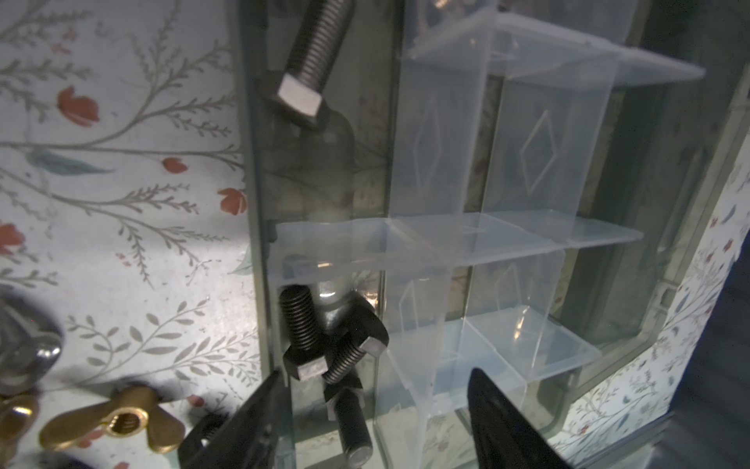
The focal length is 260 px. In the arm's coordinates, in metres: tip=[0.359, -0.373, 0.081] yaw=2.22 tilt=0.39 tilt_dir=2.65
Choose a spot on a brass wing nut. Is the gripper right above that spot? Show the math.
Brass wing nut: at (117, 417)
Where the gripper would land: (333, 297)
Offset right in the image ≈ -0.105 m
Offset up in the image ≈ -0.036 m
Image right, in the arm's axes = (cos(yaw), sin(yaw)) = (cos(2.22), sin(2.22)) = (-0.605, 0.797)
Image up, in the arm's axes = (-sin(yaw), cos(yaw)) = (-0.797, -0.605)
Move = offset right × image right + offset up × image up = -0.105 × (-0.605, 0.797) + (-0.036) × (-0.797, -0.605) = (0.092, -0.062) m
Target = tip + move = (0.359, -0.373) + (0.092, -0.062) = (0.451, -0.435) m
Length of the move = √(0.092² + (-0.062)²) = 0.111 m
Lined up (within 0.02 m)? 0.111 ≥ 0.02, so no
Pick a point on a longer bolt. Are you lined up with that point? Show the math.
Longer bolt: at (312, 52)
Where the gripper would land: (333, 297)
Offset right in the image ≈ -0.007 m
Offset up in the image ≈ 0.108 m
Image right, in the arm's axes = (cos(yaw), sin(yaw)) = (cos(2.22), sin(2.22)) = (-0.605, 0.797)
Image up, in the arm's axes = (-sin(yaw), cos(yaw)) = (-0.797, -0.605)
Move = offset right × image right + offset up × image up = -0.007 × (-0.605, 0.797) + 0.108 × (-0.797, -0.605) = (-0.082, -0.071) m
Target = tip + move = (0.359, -0.373) + (-0.082, -0.071) = (0.277, -0.444) m
Length of the move = √((-0.082)² + (-0.071)²) = 0.108 m
Lined up (within 0.02 m)? 0.108 ≥ 0.02, so no
